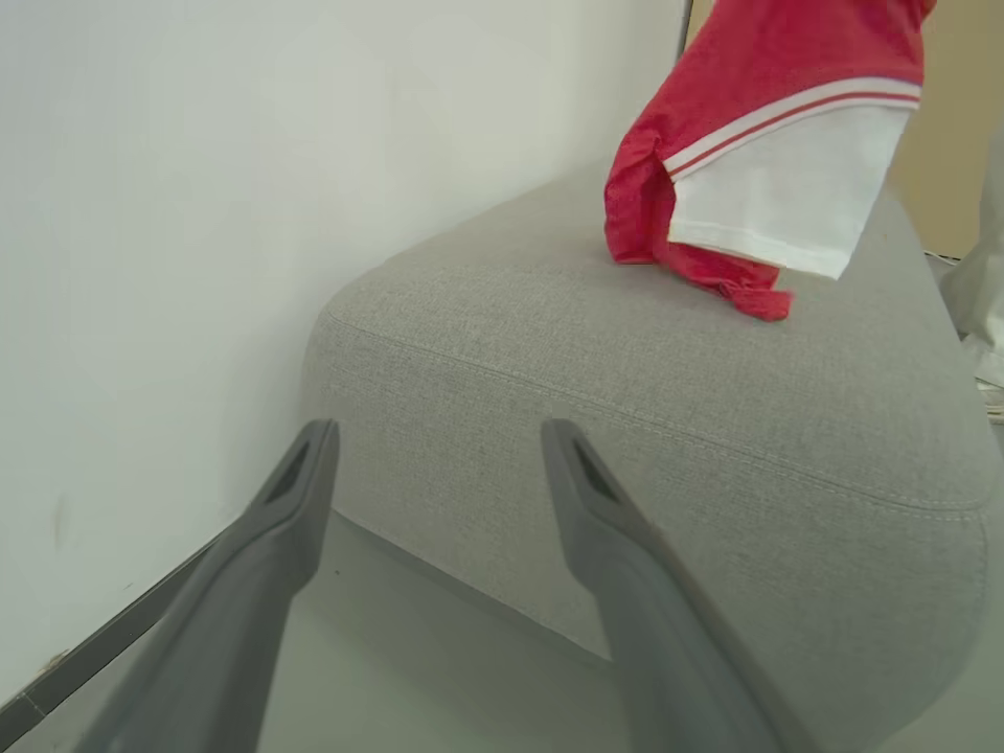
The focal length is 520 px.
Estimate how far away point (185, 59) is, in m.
0.393
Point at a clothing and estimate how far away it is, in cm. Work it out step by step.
Position in the image: (760, 139)
Edges: (664, 83), (882, 177)
Span in pixels = sqrt((882 - 664)^2 + (177 - 83)^2) = 237 px
Physical span: about 14.9 cm
Depth = focal length * physical span / span in pixels = 520 * 14.9 / 237 = 32.7 cm
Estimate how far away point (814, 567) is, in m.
0.277
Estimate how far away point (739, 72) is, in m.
0.327
